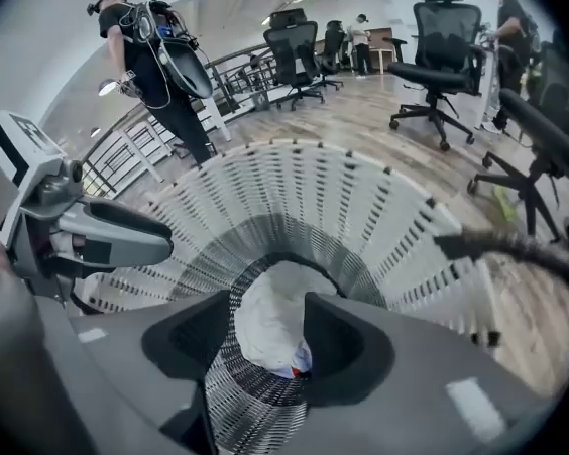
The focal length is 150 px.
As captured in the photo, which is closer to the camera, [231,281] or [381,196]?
[381,196]

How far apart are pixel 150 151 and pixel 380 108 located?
3190 millimetres

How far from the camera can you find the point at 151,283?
0.628ft

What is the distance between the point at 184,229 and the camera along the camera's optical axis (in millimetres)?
228

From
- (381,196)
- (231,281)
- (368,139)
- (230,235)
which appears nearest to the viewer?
(381,196)

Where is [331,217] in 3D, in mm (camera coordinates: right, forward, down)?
(67, 214, -14)

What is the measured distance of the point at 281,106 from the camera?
1.754 meters

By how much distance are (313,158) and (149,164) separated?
6.031 ft

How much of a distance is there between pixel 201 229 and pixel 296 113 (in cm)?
171.8

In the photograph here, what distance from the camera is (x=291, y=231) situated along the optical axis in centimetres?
32.5

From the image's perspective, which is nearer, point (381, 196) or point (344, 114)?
point (381, 196)

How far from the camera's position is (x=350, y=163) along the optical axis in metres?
0.142

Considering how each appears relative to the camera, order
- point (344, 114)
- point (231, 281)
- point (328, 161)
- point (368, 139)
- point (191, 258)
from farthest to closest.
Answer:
point (344, 114), point (368, 139), point (231, 281), point (191, 258), point (328, 161)

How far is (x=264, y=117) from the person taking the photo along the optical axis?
160.0 cm

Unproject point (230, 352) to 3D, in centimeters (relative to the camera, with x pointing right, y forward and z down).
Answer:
(-12.7, 31.0, 31.7)

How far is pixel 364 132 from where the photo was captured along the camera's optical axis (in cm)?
88.2

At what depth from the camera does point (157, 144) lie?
5.868ft

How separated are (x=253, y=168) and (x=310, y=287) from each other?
12.25 inches

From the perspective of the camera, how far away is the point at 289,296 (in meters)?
0.383

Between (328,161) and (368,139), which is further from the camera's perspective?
(368,139)

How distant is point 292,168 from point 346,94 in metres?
2.296

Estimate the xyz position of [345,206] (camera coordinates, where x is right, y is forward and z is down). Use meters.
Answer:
(0.075, 0.181, -0.025)

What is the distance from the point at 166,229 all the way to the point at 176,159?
85.40 inches
